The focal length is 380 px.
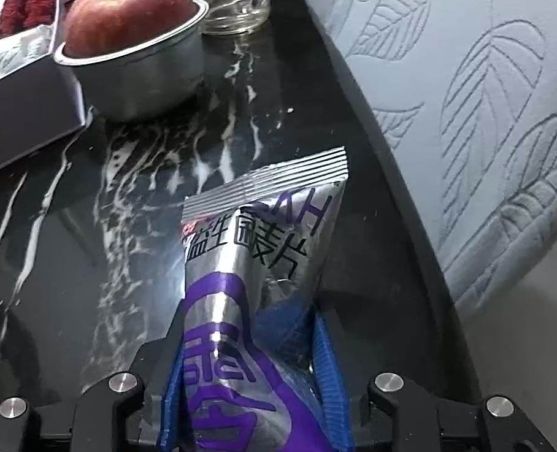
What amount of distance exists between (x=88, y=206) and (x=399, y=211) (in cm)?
15.2

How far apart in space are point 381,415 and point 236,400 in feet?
0.107

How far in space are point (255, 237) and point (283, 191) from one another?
17 millimetres

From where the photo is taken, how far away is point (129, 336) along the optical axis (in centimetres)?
13.3

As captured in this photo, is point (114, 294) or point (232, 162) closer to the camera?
point (114, 294)

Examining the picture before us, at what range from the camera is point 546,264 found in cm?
93.7

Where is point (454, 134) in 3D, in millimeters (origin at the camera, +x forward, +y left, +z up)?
(253, -131, 67)

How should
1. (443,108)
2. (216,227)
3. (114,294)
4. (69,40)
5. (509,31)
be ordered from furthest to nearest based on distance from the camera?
(443,108), (509,31), (69,40), (114,294), (216,227)

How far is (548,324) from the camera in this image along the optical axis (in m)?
0.826

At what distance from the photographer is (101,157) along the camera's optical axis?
0.654ft

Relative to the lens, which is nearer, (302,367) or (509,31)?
(302,367)

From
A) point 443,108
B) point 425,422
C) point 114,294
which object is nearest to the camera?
point 425,422

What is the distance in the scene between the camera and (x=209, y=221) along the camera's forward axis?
107 millimetres

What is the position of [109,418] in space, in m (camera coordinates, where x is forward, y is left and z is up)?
(0.064, 0.034, -0.040)

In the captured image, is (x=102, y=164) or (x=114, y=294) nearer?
(x=114, y=294)

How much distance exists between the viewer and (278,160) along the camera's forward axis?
0.186m

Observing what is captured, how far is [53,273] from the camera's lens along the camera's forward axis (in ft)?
0.497

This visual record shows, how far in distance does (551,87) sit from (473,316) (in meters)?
0.173

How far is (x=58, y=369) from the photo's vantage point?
0.124 meters

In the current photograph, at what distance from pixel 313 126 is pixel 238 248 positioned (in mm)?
125

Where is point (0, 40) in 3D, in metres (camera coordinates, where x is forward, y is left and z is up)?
(0.220, 0.228, 0.152)

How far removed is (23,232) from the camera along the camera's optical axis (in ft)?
0.553

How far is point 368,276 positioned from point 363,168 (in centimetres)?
6.0
